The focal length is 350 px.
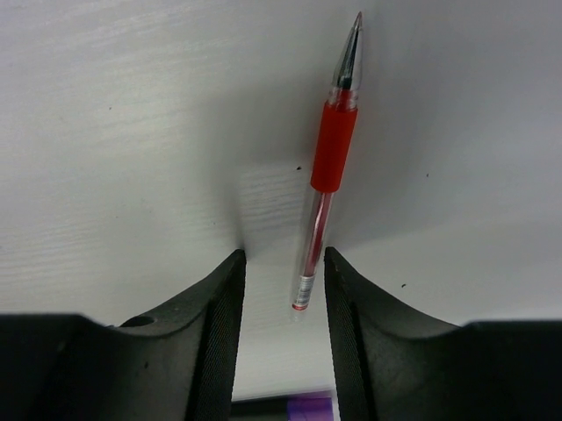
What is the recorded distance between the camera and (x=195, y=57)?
0.10 meters

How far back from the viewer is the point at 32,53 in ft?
0.30

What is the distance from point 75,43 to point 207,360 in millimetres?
90

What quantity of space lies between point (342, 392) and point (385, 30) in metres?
0.10

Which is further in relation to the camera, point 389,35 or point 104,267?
point 104,267

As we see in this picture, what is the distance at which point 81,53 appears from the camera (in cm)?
9.4

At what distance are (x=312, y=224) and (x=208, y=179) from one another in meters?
0.04

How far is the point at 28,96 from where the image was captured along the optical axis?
0.330 feet

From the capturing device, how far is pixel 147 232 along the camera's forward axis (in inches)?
5.44

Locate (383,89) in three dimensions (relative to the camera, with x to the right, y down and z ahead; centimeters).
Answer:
(3.0, -3.8, 10.6)

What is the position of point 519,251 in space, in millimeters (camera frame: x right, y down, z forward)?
(109, 18, 159)

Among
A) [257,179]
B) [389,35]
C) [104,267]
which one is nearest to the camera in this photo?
[389,35]

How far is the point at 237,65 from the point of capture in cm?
9.8

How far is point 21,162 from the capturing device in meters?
0.11

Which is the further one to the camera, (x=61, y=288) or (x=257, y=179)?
(x=61, y=288)

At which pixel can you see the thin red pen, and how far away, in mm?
(330, 158), 114 mm

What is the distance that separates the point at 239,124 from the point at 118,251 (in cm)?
7.8

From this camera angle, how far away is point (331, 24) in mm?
93
